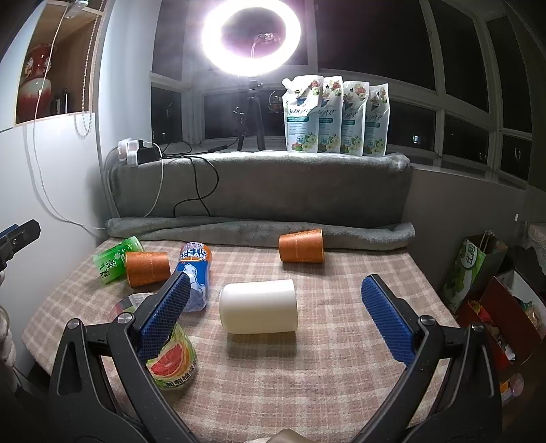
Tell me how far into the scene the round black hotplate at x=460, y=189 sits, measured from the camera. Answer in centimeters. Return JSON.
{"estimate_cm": null}

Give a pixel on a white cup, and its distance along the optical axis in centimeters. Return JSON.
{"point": [258, 306], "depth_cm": 23.1}

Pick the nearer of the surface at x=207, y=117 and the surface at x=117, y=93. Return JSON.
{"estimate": "surface at x=117, y=93"}

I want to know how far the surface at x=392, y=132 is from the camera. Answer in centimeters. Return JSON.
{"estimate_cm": 106.0}

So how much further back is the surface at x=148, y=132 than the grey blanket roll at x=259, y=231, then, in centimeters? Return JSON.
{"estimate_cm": 24.8}

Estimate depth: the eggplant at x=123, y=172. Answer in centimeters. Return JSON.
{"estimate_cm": null}

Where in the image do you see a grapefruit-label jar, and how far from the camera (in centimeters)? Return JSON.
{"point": [172, 357], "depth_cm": 15.8}

